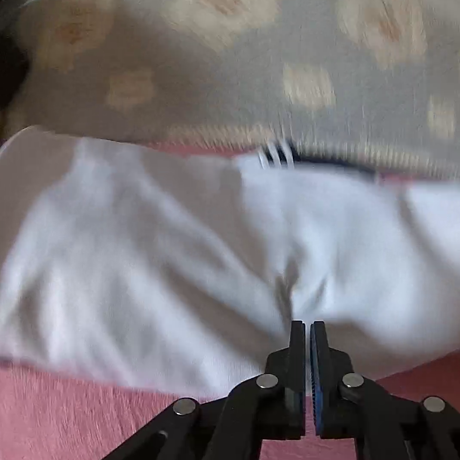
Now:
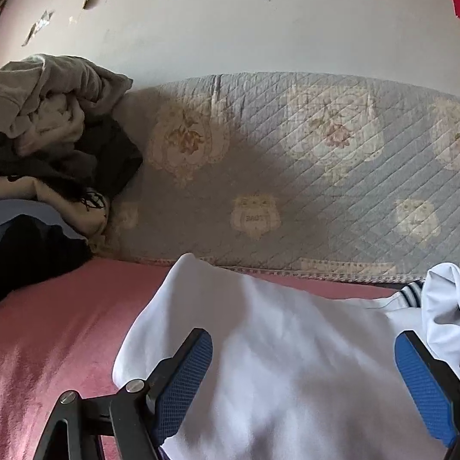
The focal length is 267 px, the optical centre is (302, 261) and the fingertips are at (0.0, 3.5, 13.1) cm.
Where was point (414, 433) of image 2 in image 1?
[211, 309]
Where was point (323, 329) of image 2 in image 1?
[136, 178]
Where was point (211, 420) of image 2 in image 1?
out of view
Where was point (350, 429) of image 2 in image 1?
[113, 287]
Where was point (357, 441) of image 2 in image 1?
[120, 304]
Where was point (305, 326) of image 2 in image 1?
[113, 174]
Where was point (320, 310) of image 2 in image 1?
[143, 161]
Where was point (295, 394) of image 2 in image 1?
[63, 242]
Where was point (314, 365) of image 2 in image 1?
[99, 210]
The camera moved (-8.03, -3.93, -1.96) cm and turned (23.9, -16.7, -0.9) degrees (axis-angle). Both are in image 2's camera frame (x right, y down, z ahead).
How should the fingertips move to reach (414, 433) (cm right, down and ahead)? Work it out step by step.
Same point in image 1: (211, 309)
Lens distortion: too large to triangulate
Depth by eye ≈ 12.4 cm
Right of the camera ≈ 6.7 cm
Down from the camera ≈ 10.3 cm
Offset = (right, down, depth) - fingertips = (6.7, 10.3, 12.4) - (0.0, 3.5, 13.1) = (6.7, 6.8, -0.7) cm
Between the fingers? no
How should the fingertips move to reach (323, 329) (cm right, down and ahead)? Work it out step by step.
Same point in image 1: (136, 178)
Lens distortion: too large to triangulate
Depth by eye ≈ 19.1 cm
Right of the camera ≈ 1.6 cm
Down from the camera ≈ 5.0 cm
Offset = (right, down, depth) - fingertips = (1.6, 5.0, 19.1) - (0.0, 3.5, 13.1) = (1.6, 1.5, 6.0) cm
Between the fingers? no
